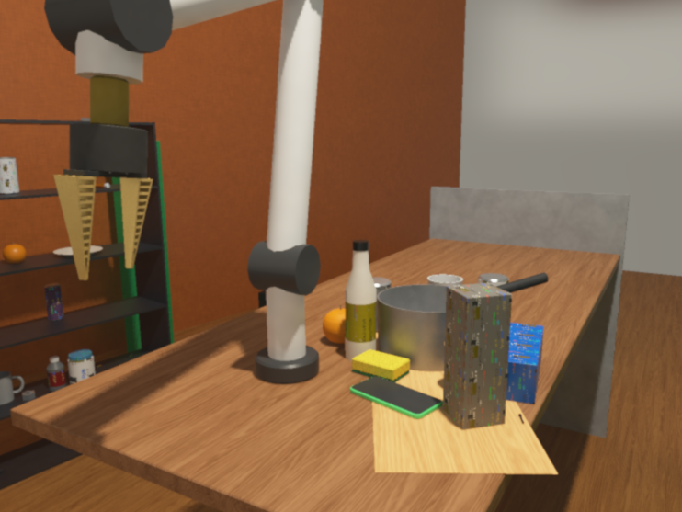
I need the actual distance from the bottle located at x=359, y=304 to the spot at x=549, y=361, not the on-screen one. [millimetres] Return JSON.
Answer:
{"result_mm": 381}
Say which is nearer to the lens: the bottle located at x=359, y=304 or the phone located at x=397, y=397. Return JSON.
Answer:
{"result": "phone"}
Is it the case that the spot at x=328, y=366 lies farther from the camera than the box located at x=476, y=354? Return JSON.
Answer:
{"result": true}
Estimate depth: the spot at x=482, y=409. [millimetres] Return JSON.
Answer:
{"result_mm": 837}
quick check: the spot at x=538, y=267 or the spot at x=340, y=414 closer to cam? Return JSON.
Answer:
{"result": "spot at x=340, y=414"}
What is the depth separation between the spot at x=96, y=62 and the spot at x=590, y=256, the farther of the two in millimetres? Return JSON.
Answer:
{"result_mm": 1454}
distance camera the spot at x=549, y=361
[millimetres] Return JSON.
Answer:
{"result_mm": 1089}
The box located at x=476, y=354 to the phone located at x=397, y=397, how far in millimetres? Return JSON.
Answer:
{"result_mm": 174}
